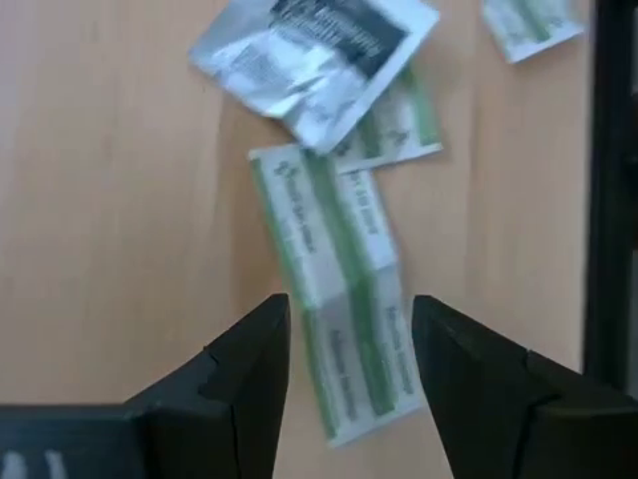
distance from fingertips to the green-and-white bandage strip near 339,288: 19mm.
